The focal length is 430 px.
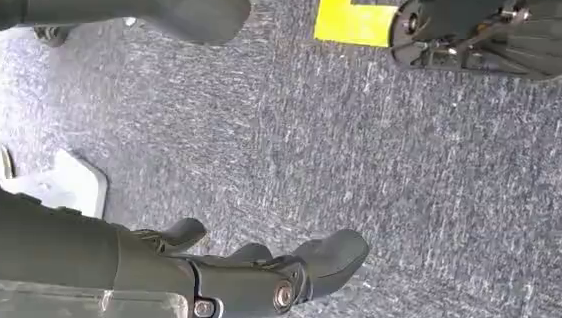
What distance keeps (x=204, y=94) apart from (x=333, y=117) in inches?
12.58

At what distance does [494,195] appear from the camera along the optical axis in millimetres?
572

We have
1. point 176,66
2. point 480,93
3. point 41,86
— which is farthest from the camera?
point 41,86

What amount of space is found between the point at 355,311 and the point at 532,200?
30.9 cm

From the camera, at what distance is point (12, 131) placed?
5.198ft

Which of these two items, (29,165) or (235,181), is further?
(29,165)

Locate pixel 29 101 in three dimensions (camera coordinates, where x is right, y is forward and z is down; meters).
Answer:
(-0.906, 1.482, -0.207)

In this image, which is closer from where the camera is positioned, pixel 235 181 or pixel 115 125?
pixel 235 181

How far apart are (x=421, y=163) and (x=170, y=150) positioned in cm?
57.7

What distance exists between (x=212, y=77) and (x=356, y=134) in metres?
0.353

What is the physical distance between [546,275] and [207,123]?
2.063ft

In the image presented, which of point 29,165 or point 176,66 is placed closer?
point 176,66

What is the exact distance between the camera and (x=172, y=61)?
96.8 centimetres

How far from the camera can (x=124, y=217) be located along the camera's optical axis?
3.650ft

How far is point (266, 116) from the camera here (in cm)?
80.1

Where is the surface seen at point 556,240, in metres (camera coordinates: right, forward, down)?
(0.322, 0.534, 0.095)

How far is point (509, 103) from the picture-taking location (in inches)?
21.88

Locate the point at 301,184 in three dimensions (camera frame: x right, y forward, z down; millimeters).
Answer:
(34, 758, 43)

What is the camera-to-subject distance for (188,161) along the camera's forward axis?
3.099ft

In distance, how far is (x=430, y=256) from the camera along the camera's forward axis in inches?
24.65

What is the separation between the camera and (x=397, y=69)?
0.643 m

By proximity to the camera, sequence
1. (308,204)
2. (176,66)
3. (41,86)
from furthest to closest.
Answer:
(41,86) → (176,66) → (308,204)

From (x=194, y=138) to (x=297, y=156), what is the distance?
0.907 feet
